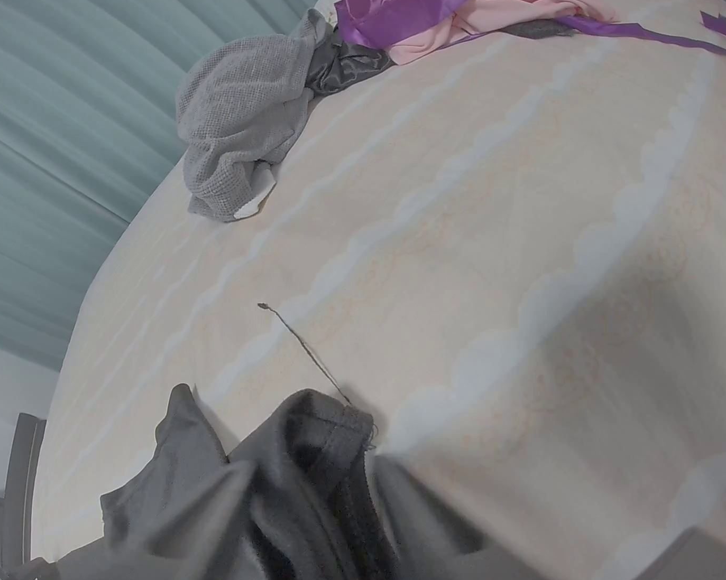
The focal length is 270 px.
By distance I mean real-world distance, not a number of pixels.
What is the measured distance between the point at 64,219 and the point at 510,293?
1.83 metres

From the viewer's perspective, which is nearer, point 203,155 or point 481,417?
point 481,417

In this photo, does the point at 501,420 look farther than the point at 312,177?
No

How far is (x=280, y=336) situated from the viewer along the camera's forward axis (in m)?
0.13

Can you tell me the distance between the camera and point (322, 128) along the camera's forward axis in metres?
0.24

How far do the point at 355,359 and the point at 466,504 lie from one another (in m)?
0.07

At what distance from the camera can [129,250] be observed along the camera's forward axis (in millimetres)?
530

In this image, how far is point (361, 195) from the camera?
0.16 meters

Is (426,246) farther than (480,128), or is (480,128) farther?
(480,128)

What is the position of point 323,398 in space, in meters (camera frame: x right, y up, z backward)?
(-0.016, -0.046, -0.110)

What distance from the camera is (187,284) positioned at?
0.727 ft

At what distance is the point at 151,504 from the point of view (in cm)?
12.2

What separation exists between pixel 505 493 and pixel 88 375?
1.869 feet

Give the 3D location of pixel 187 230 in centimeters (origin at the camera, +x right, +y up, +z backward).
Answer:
(-21.9, 8.2, -30.4)

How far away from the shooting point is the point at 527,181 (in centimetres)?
11.1

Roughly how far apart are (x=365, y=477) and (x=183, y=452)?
0.12 meters

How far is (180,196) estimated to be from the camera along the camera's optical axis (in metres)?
0.44

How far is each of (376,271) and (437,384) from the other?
57mm

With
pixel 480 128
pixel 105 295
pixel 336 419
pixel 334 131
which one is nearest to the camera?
pixel 336 419

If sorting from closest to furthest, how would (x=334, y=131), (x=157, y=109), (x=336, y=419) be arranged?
(x=336, y=419) < (x=334, y=131) < (x=157, y=109)

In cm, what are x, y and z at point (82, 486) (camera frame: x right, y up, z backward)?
(-33.1, -23.4, -16.6)

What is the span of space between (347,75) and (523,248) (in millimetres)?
284

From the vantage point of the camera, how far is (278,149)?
25.2 cm
